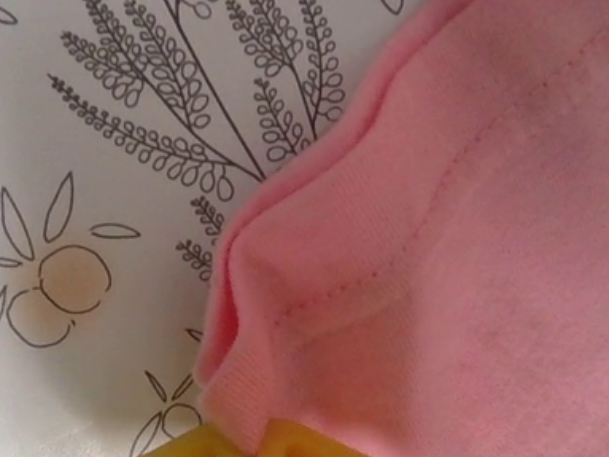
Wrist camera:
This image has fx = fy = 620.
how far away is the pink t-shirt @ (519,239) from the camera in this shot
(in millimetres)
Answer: The camera is 103 millimeters from the pink t-shirt @ (519,239).
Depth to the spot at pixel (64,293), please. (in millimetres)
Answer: 88 millimeters or so.
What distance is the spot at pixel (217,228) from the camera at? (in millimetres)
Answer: The depth is 91 millimeters.
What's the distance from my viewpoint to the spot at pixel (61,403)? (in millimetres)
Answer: Roughly 92 millimeters.
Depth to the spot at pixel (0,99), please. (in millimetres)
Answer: Estimated at 79 millimeters.
